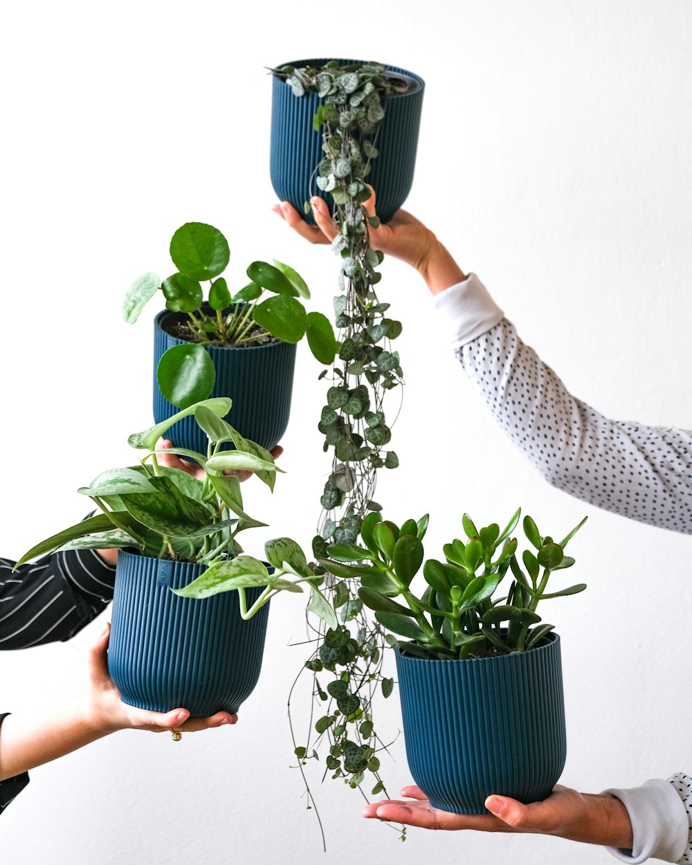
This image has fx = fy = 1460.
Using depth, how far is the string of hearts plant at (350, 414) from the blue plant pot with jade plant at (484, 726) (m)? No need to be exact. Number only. 0.3
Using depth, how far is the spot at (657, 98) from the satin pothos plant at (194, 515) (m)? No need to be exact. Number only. 1.0
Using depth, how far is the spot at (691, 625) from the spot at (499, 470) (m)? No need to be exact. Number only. 0.3
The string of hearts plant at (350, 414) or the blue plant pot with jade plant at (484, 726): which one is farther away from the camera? string of hearts plant
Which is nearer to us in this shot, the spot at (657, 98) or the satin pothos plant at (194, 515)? satin pothos plant at (194, 515)
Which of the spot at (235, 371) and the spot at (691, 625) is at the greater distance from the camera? spot at (691, 625)
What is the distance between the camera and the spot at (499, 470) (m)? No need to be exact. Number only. 2.0
